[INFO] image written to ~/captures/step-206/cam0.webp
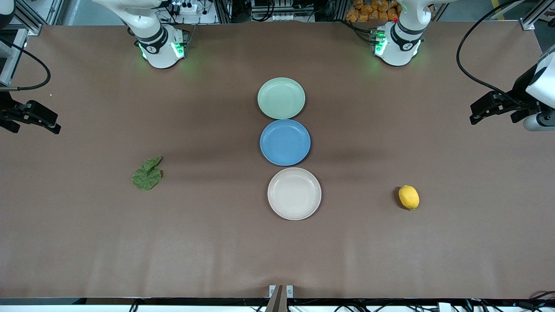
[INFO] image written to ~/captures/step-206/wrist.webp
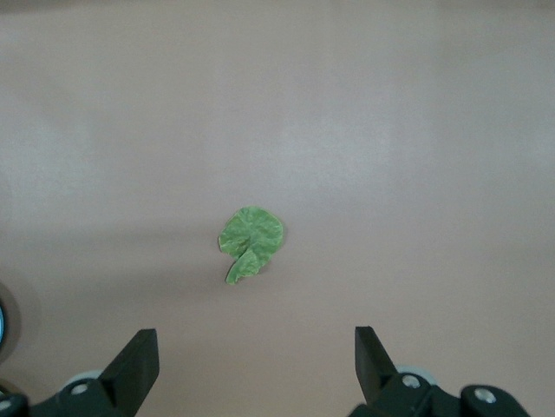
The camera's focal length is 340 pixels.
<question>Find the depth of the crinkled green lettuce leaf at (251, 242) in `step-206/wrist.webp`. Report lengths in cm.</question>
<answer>The distance between the lens and the crinkled green lettuce leaf at (251, 242) in `step-206/wrist.webp` is 60.6 centimetres.</answer>
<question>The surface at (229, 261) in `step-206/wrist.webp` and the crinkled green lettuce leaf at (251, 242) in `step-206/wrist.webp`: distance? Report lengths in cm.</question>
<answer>The 3D distance between the surface at (229, 261) in `step-206/wrist.webp` and the crinkled green lettuce leaf at (251, 242) in `step-206/wrist.webp` comes to 5.5 centimetres.</answer>
